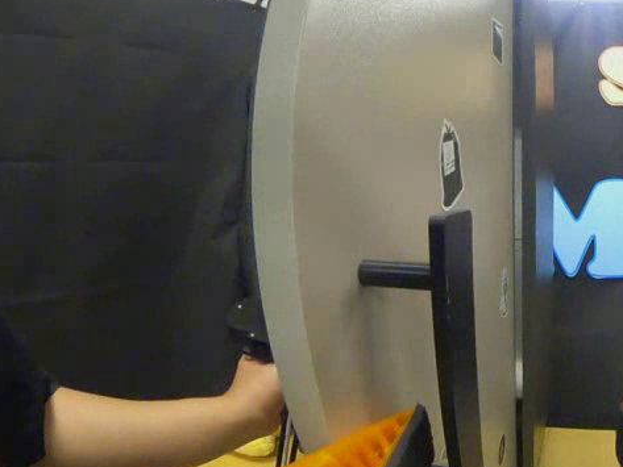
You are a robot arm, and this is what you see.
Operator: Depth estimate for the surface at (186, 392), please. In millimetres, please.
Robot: Approximately 837 millimetres
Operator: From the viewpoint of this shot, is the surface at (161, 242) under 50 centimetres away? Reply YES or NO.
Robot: NO
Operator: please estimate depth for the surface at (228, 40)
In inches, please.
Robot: Approximately 34.5 inches
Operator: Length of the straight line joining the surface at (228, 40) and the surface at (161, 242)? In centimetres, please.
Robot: Approximately 50.0 centimetres
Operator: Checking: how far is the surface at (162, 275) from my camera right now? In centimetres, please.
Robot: Approximately 83.8 centimetres
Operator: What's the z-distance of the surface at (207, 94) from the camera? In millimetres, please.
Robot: Approximately 852 millimetres
